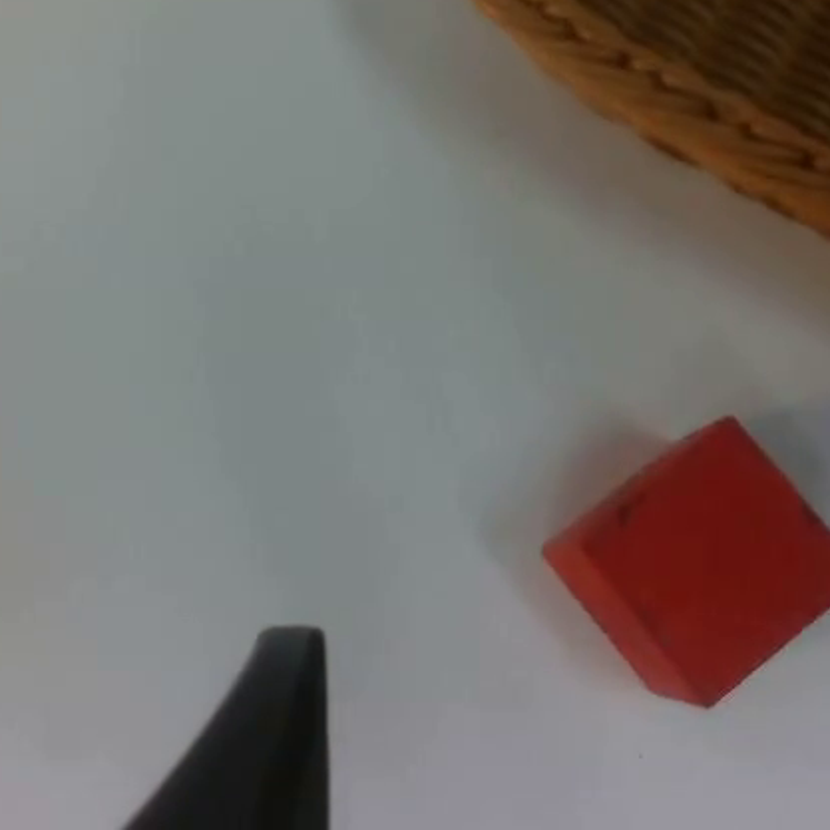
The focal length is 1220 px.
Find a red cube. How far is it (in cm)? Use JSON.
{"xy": [703, 562], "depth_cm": 28.1}
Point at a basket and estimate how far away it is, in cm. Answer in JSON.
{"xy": [783, 24], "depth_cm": 35.3}
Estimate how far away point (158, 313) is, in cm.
34.2
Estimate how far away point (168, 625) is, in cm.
32.3
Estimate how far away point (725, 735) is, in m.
0.319
